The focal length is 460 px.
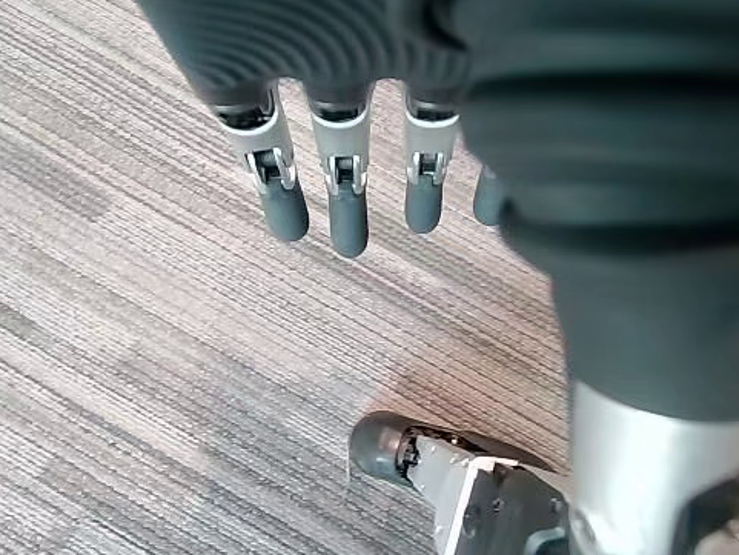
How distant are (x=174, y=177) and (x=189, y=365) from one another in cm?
20.7

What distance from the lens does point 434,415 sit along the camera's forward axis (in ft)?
1.529

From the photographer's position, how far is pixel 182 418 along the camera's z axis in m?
0.449

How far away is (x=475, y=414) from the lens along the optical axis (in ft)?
1.537

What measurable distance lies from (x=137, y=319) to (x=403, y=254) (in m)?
0.288

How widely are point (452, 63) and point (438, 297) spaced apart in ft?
1.451

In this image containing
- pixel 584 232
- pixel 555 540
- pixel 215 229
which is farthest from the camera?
pixel 215 229

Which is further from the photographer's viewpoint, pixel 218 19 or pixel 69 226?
pixel 69 226

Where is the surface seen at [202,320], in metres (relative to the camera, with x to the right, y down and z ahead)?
(-0.174, 0.045, 0.478)

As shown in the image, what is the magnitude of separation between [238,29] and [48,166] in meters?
0.547

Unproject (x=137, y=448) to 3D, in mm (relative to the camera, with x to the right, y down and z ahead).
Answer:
(-225, 166, 438)

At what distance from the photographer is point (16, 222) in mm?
487

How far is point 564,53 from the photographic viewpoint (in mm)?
47

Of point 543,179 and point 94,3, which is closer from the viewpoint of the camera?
point 543,179

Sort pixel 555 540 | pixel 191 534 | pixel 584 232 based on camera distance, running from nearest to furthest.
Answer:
pixel 584 232 → pixel 555 540 → pixel 191 534

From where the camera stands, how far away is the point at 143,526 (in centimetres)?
41.8

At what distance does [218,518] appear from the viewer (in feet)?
1.396

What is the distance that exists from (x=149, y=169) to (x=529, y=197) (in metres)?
0.539

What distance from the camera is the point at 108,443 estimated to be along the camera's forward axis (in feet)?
1.432

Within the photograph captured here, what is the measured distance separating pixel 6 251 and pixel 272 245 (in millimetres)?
270

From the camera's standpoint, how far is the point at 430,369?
0.479m

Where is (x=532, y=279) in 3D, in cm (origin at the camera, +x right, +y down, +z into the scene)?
(18.2, 0.2, 52.1)

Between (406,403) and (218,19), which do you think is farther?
(406,403)
